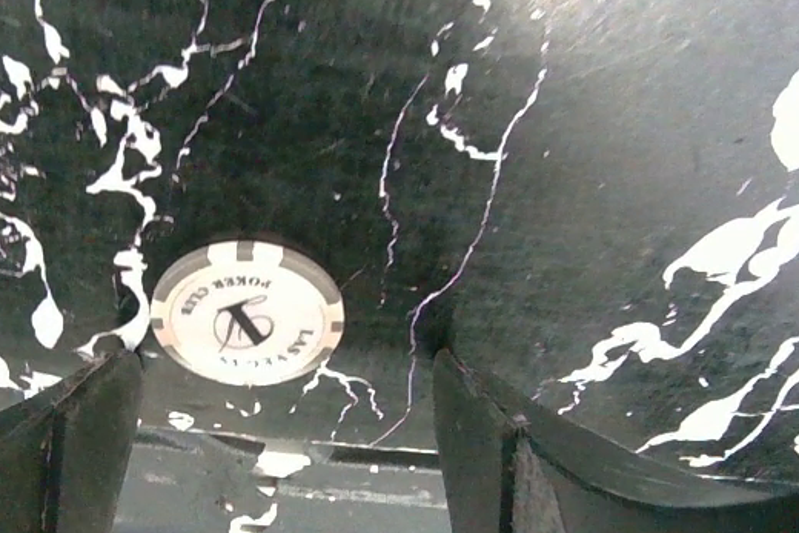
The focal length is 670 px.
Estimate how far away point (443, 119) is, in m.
0.111
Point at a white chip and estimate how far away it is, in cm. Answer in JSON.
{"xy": [246, 309], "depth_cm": 13.8}
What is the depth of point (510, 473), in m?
0.090
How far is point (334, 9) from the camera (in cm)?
9.8
